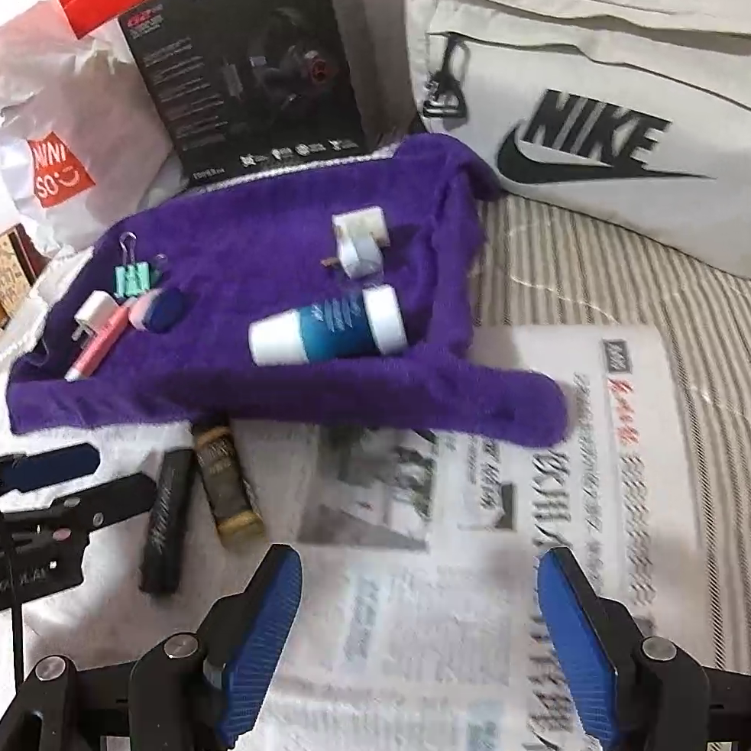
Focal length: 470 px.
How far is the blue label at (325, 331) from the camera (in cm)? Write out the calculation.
Real size ≈ 3.3 cm
Edge pixels: (301, 336), (369, 323)
Size in the image = √((369 - 301)² + (336 - 323)²) = 69 px
Depth = focal length · real size / size in the image = 470 · 3.3 / 69 = 22.5 cm
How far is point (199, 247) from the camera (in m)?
0.346
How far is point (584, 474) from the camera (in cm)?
19.7
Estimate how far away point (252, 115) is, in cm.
35.6
